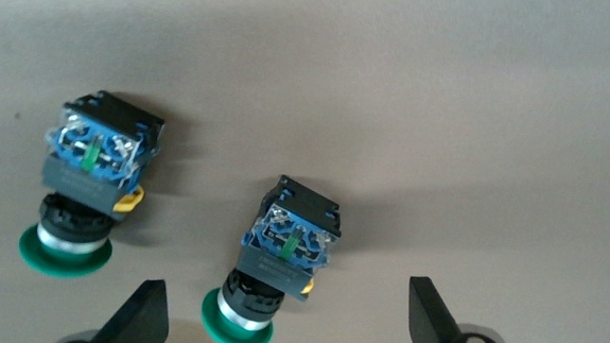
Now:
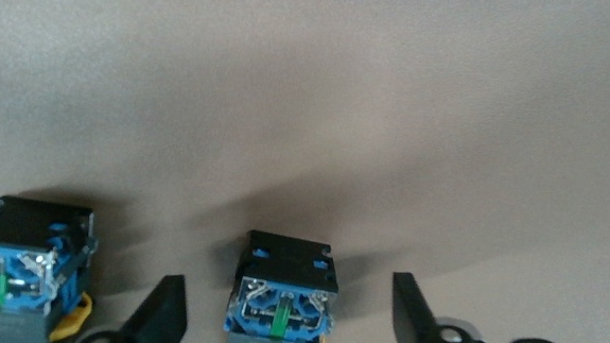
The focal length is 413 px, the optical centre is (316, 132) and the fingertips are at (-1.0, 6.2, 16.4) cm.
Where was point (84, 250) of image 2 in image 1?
[152, 150]
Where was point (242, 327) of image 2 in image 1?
[259, 243]
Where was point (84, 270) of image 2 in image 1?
[144, 167]
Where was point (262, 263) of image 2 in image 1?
[288, 199]
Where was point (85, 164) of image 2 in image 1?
[172, 84]
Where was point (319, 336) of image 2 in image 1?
[314, 268]
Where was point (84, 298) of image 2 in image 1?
[138, 189]
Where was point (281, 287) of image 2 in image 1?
[298, 220]
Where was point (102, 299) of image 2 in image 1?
[148, 195]
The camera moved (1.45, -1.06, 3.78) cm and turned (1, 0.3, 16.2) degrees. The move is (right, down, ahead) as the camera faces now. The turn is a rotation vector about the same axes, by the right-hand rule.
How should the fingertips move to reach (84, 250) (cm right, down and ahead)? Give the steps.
Same point in image 1: (152, 150)
Lens distortion: small
With the camera's turn undone = (152, 150) rotated by (-1, -0.3, -16.2) degrees = (162, 203)
Disparity in x = 162 - 84 = 78 px
Pixels from centre = 162 - 316 = -154 px
Depth = (focal length * move right - pixels from centre * move ahead) / disparity = (413 * 1.45 - (-154) * 3.78) / 78 = (598.85 - (-582.12)) / 78 = 1180.97 / 78 = 15.1 cm
Right of the camera = (x - centre x) * depth / focal length = (84 - 316) * 15.1 / 413 = -8.5 cm
Down from the camera = (y - centre y) * depth / focal length = (250 - 132) * 15.1 / 413 = 4.3 cm
From the fingertips = (right, down, depth) - fingertips = (-8.5, 4.3, 15.1) - (-1.0, 6.2, 16.4) = (-7.5, -1.9, -1.3) cm
Between the fingers? no
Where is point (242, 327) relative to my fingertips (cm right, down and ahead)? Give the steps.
Same point in image 1: (259, 243)
Lens distortion: small
With the camera's turn undone = (259, 243) rotated by (-1, -0.3, -16.2) degrees = (291, 263)
Disparity in y = 263 - 327 = -64 px
Pixels from centre = 263 - 132 = 131 px
Depth = (focal length * move down - pixels from centre * move ahead) / disparity = (413 * (-1.06) - 131 * 3.78) / (-64) = (-437.78 - 495.18) / (-64) = -932.96 / (-64) = 14.6 cm
Right of the camera = (x - centre x) * depth / focal length = (242 - 316) * 14.6 / 413 = -2.6 cm
Down from the camera = (y - centre y) * depth / focal length = (327 - 132) * 14.6 / 413 = 6.9 cm
From the fingertips = (right, down, depth) - fingertips = (-2.6, 6.9, 14.6) - (-1.0, 6.2, 16.4) = (-1.6, 0.7, -1.8) cm
Between the fingers? yes
